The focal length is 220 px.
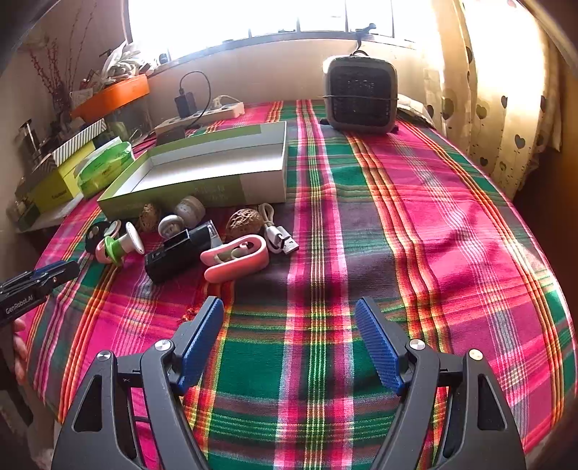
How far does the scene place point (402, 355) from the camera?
64 mm

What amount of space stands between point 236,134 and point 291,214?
7.21 inches

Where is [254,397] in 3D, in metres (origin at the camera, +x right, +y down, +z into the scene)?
(-0.018, 0.084, 0.099)

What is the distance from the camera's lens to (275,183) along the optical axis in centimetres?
19.0

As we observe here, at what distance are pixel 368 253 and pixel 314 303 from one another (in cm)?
5.6

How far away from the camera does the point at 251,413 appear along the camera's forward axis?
92 mm

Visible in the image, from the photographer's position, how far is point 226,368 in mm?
111

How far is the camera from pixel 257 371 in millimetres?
109

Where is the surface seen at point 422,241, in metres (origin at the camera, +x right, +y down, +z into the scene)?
(0.109, -0.001, 0.157)

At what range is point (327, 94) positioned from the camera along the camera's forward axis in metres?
0.29

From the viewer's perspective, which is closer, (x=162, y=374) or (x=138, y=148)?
(x=162, y=374)

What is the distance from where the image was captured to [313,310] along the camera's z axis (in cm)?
13.3

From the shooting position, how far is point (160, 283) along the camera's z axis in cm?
15.6

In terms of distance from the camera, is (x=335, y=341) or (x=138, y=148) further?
(x=138, y=148)

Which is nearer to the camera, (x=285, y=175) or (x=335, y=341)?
(x=335, y=341)

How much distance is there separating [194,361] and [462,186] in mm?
313

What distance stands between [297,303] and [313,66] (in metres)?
0.65
